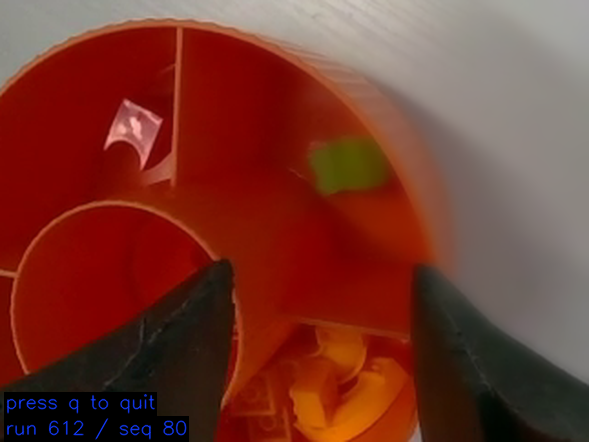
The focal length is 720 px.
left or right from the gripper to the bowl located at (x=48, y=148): left
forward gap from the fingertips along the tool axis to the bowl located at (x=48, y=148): 0.07 metres
